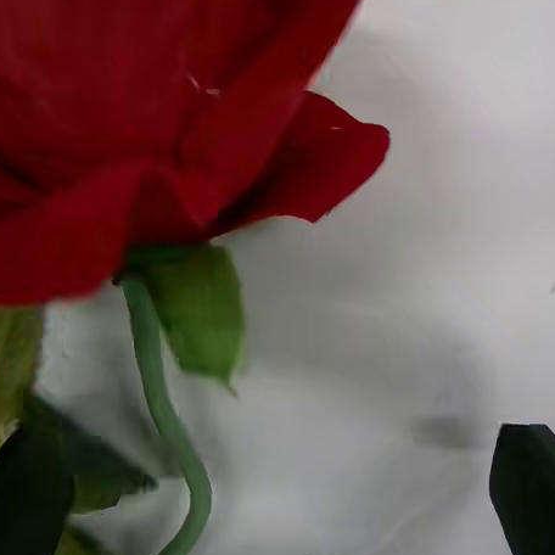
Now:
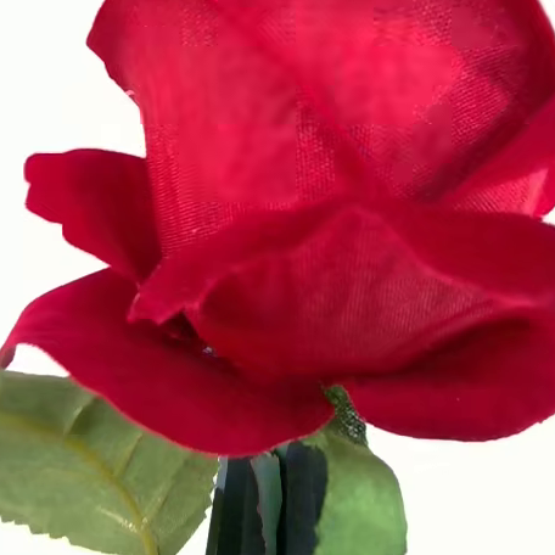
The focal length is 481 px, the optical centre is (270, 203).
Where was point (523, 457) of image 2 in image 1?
out of view
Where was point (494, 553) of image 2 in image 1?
out of view
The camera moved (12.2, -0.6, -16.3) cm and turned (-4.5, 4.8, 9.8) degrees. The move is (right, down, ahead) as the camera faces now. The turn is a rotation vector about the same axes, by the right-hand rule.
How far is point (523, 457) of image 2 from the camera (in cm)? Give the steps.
In image 1: out of view, so can't triangulate
Depth ≈ 29.8 cm
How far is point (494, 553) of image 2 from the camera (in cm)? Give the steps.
In image 1: out of view, so can't triangulate
Depth ≈ 30.2 cm
